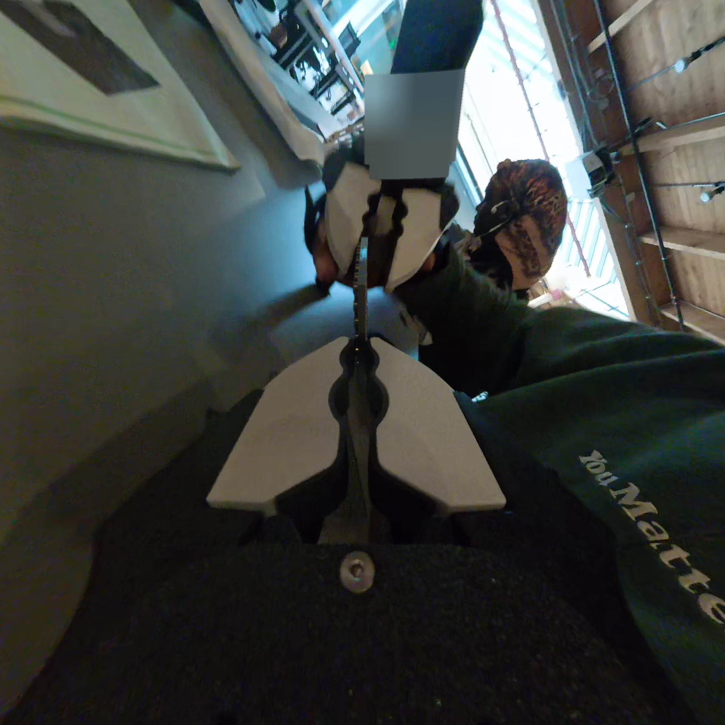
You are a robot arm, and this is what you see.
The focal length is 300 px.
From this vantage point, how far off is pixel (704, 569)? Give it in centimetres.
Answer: 15.9 cm.
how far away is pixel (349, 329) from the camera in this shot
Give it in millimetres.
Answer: 375 mm.
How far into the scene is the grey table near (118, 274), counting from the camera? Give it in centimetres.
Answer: 15.3 cm.
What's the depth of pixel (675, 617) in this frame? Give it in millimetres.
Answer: 151 mm.
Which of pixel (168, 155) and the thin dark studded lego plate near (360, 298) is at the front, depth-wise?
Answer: The thin dark studded lego plate near (360, 298).
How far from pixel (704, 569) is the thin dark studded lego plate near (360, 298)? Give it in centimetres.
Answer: 22.7 cm.
